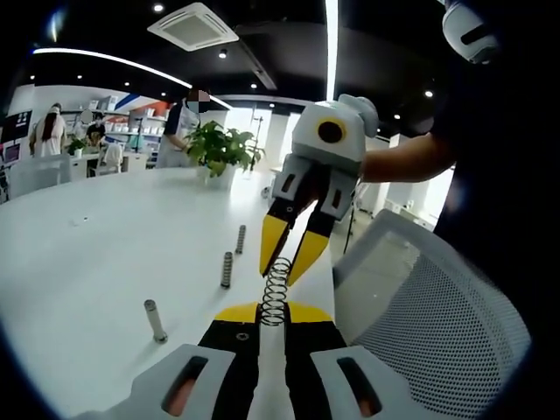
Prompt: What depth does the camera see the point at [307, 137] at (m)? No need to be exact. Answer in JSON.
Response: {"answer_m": 0.17}

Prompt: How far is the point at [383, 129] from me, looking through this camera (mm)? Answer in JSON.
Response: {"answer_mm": 4386}

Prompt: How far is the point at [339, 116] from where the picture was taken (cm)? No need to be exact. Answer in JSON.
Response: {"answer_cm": 14}

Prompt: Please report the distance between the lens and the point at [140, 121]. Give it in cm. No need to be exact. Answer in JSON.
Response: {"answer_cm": 259}

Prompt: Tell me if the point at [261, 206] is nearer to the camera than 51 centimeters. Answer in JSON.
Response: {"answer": false}

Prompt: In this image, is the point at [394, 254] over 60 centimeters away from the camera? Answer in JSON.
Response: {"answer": false}

